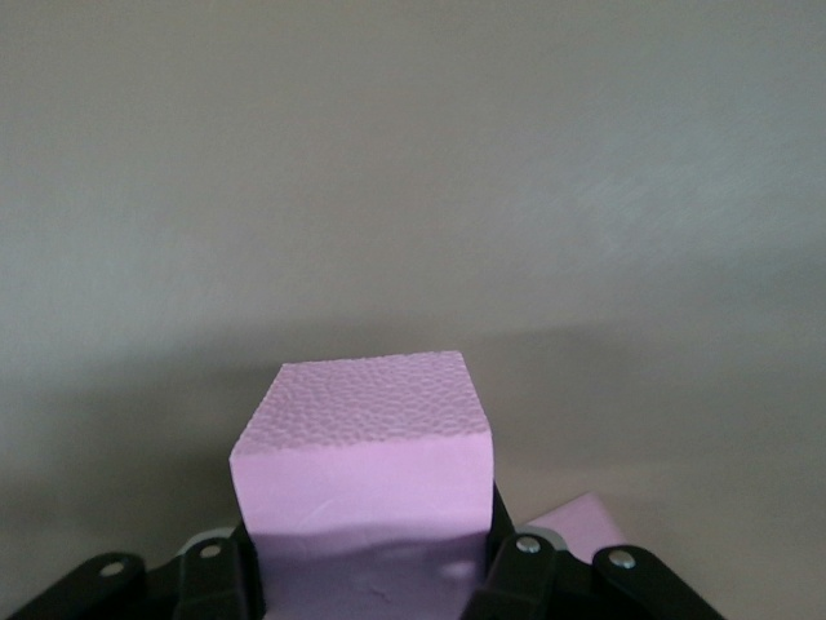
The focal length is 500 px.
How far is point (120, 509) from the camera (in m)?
0.30
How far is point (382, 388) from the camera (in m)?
0.14
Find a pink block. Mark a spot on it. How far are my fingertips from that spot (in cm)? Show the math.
Where the fingertips would meet: at (383, 494), depth ≈ 16.4 cm
Pink block: at (363, 457), depth ≈ 10.7 cm
Forward = object depth - fingertip depth = 10.7 - 16.4 = -5.7 cm
Right of the fingertips ≈ -0.1 cm
Down from the fingertips ≈ -2.9 cm
Distance = √(forward² + right² + down²) = √((-5.7)² + (-0.1)² + (-2.9)²) = 6.4 cm
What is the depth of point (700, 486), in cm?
27.6
